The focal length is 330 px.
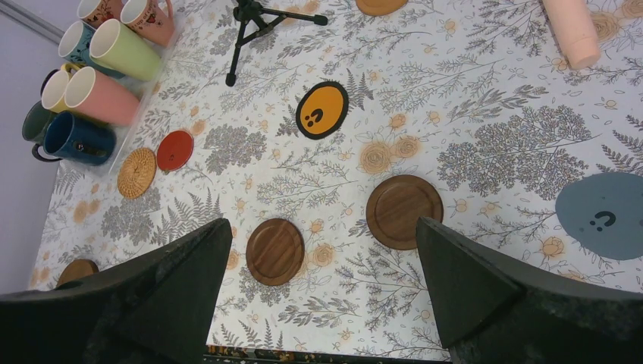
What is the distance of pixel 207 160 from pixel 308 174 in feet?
0.645

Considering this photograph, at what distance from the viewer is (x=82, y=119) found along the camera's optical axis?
0.616 metres

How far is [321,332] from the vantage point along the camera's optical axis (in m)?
0.393

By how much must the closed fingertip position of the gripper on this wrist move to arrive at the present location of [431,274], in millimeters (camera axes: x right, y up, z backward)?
(43, -17, 19)

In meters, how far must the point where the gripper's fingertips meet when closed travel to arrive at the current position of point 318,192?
0.297

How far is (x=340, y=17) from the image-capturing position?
0.512 meters

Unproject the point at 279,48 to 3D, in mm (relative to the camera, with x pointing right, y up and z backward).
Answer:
(-76, 229, -548)

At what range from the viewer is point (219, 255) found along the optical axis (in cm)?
13.5

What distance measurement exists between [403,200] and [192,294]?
1.029ft

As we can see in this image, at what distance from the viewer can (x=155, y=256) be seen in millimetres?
99

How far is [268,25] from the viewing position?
1.793 ft

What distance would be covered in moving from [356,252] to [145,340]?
33.5 cm

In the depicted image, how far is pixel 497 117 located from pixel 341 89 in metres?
0.208

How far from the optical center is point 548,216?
0.330 metres

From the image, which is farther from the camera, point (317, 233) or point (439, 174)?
point (317, 233)

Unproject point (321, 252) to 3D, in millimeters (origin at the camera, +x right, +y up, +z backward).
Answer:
(-4, -86, -420)

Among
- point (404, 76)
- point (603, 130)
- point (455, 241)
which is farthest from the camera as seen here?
point (404, 76)

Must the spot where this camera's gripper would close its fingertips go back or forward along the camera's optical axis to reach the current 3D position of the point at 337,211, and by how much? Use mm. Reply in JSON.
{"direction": "forward", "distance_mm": 277}

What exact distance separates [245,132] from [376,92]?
0.218 metres

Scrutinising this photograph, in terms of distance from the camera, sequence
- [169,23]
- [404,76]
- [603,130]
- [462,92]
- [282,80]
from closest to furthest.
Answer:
[603,130]
[462,92]
[404,76]
[282,80]
[169,23]

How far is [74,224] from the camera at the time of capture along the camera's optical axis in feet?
2.146

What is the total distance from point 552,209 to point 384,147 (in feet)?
0.638

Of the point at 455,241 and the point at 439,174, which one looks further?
the point at 439,174

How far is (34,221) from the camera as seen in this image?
0.747 metres

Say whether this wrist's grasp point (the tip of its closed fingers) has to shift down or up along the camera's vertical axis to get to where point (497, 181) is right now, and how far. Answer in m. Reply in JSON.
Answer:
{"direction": "up", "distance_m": 0.023}

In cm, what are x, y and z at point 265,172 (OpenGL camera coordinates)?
(-8.8, 2.0, -49.1)

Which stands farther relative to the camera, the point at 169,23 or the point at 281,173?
the point at 169,23
